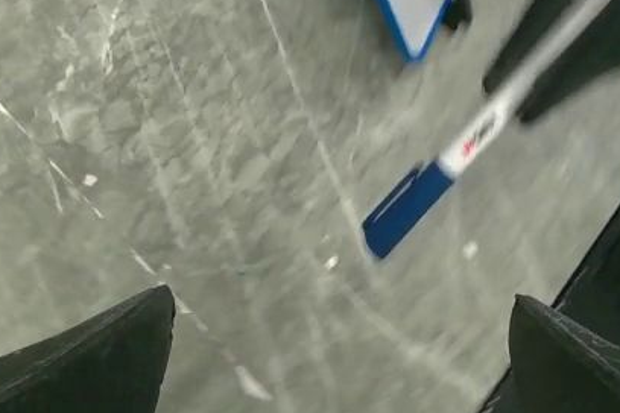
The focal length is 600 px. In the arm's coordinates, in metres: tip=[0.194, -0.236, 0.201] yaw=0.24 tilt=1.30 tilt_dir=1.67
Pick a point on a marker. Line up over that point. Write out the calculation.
Marker: pixel (490, 134)
Going straight down, the gripper lands at: (197, 391)
Error right in the picture ≈ 0.052 m
Error up in the picture ≈ 0.065 m
Picture right, in the arm's axes = (cos(yaw), sin(yaw)) = (cos(0.24), sin(0.24)) = (0.971, 0.238)
Picture up, in the arm's axes = (-sin(yaw), cos(yaw)) = (-0.238, 0.971)
Move = error right * picture right + error up * picture up = 0.052 * (0.971, 0.238) + 0.065 * (-0.238, 0.971) = (0.035, 0.075) m
New position = tip + move = (0.194, -0.236) + (0.035, 0.075) = (0.229, -0.161) m
Distance to move = sqrt(0.035^2 + 0.075^2) = 0.083 m
Already lined up (within 0.02 m)? 0.083 >= 0.02, so no
